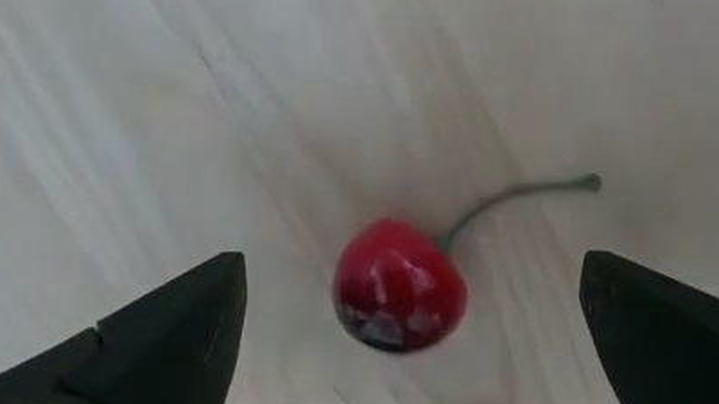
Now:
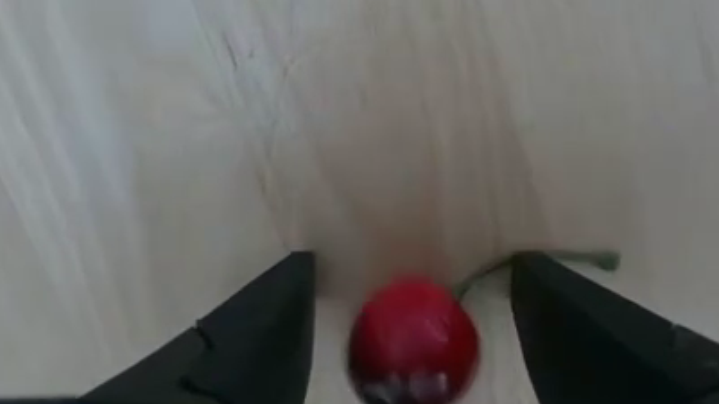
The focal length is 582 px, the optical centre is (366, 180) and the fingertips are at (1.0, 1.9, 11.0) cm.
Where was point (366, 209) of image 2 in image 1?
[348, 175]
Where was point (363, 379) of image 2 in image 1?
[356, 320]
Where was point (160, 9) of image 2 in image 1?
[141, 35]
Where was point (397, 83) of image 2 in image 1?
[352, 61]
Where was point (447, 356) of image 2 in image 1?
[432, 293]
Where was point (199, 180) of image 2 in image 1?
[202, 173]
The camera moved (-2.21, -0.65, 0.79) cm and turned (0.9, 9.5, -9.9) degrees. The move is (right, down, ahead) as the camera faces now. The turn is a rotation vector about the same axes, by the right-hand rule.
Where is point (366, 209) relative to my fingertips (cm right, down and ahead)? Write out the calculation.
In image 1: (348, 175)
Lens distortion: small
Without the rotation = (348, 175) rotated by (-0.9, -9.5, 9.9) degrees = (251, 173)
Parallax in x = 251 − 366 = -115 px
Pixels from centre = 251 − 366 = -115 px
Depth = (focal length × move right − pixels from centre × move ahead) / parallax = (582 × (-2.21) − (-115) × 0.79) / (-115) = (-1286.22 − (-90.85)) / (-115) = -1195.37 / (-115) = 10.4 cm
Right of the camera = (x − centre x) × depth / focal length = (366 − 366) × 10.4 / 582 = 0.0 cm
Down from the camera = (y − centre y) × depth / focal length = (209 − 180) × 10.4 / 582 = 0.5 cm
Offset = (right, down, depth) − fingertips = (0.0, 0.5, 10.4) − (1.0, 1.9, 11.0) = (-1.0, -1.4, -0.6) cm
Between the fingers? maybe
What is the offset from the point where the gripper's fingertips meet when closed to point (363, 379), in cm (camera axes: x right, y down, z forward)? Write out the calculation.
In image 1: (356, 320)
Lens distortion: small
Without the rotation = (356, 320) rotated by (-0.9, -9.5, 9.9) degrees = (233, 320)
Parallax in x = 233 − 363 = -130 px
Pixels from centre = 233 − 366 = -133 px
Depth = (focal length × move right − pixels from centre × move ahead) / parallax = (582 × (-2.21) − (-133) × 0.79) / (-130) = (-1286.22 − (-105.07)) / (-130) = -1181.15 / (-130) = 9.1 cm
Right of the camera = (x − centre x) × depth / focal length = (363 − 366) × 9.1 / 582 = 0.0 cm
Down from the camera = (y − centre y) × depth / focal length = (379 − 180) × 9.1 / 582 = 3.1 cm
Offset = (right, down, depth) − fingertips = (0.0, 3.1, 9.1) − (1.0, 1.9, 11.0) = (-1.0, 1.2, -1.9) cm
Between the fingers? yes
